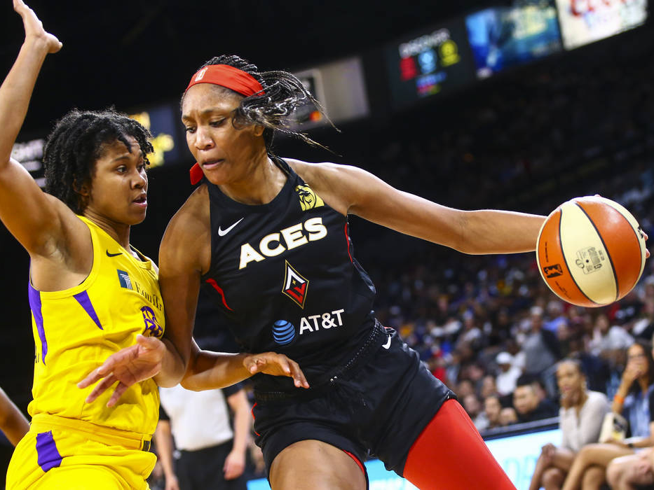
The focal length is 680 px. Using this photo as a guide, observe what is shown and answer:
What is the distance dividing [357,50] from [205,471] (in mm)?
11537

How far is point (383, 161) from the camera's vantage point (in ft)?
57.3

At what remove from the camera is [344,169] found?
2741mm

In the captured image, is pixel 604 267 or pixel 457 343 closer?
pixel 604 267

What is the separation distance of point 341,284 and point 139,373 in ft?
2.61

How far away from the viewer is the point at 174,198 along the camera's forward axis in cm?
1751

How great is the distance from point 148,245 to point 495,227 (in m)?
15.8

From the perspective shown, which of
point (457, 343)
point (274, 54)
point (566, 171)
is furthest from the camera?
point (274, 54)

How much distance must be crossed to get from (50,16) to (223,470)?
1213 cm

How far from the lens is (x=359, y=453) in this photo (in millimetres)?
2456

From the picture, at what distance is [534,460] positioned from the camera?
505 centimetres

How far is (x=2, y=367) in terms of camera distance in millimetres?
14553

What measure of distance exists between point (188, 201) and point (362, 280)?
2.43 feet

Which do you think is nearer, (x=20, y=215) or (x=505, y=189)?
(x=20, y=215)

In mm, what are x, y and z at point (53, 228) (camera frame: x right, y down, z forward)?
(-863, -52, 2141)

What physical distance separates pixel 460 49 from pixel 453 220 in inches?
475

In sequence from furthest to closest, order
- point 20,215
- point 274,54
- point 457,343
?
point 274,54 > point 457,343 > point 20,215

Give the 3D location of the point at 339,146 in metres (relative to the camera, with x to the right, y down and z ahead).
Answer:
(0.32, -2.48, 17.23)

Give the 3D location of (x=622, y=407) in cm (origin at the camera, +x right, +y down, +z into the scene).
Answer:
(230, 127, 538)

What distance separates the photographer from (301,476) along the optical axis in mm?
2198

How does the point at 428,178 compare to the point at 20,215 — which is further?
the point at 428,178

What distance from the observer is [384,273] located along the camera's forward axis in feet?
51.9

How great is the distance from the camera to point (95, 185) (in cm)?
246
